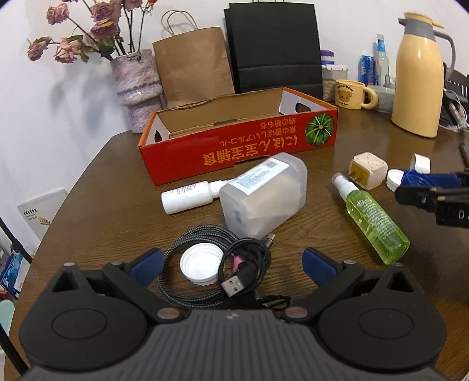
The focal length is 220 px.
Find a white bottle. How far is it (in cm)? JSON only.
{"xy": [196, 195], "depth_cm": 26.2}
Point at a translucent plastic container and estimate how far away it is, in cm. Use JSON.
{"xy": [263, 197], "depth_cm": 19.2}
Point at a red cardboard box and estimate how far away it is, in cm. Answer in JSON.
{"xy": [205, 137], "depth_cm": 30.2}
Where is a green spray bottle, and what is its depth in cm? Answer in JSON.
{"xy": [388, 240], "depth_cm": 15.8}
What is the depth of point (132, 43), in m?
0.419
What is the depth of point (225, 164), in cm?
33.9
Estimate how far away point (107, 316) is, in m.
0.050
